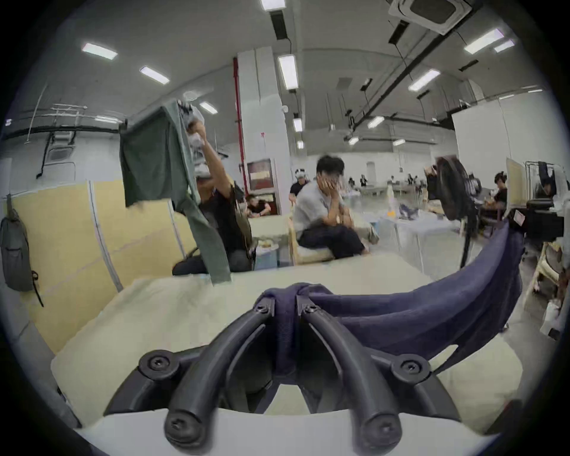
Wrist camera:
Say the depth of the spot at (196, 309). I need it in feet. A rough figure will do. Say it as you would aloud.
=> Two feet.
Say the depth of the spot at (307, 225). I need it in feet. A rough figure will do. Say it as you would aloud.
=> Four feet.
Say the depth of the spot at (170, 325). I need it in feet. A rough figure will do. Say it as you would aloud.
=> Two feet.
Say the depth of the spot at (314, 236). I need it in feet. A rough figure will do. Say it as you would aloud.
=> Four feet.
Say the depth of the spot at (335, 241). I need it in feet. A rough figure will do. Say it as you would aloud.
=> Four feet.
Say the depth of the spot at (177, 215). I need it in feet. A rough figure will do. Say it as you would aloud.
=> Six feet.
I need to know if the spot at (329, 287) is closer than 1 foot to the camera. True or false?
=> False.
